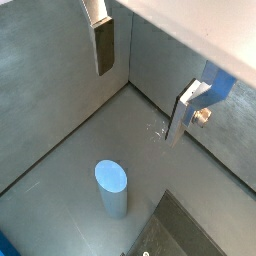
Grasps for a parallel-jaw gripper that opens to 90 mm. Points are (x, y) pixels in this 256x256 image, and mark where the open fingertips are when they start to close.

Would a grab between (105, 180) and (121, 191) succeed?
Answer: No

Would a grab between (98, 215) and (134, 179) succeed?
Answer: Yes

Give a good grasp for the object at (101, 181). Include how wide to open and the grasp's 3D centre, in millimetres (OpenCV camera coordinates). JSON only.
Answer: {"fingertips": [[104, 220], [120, 161]], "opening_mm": 66, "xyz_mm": [-17, 61, 216]}

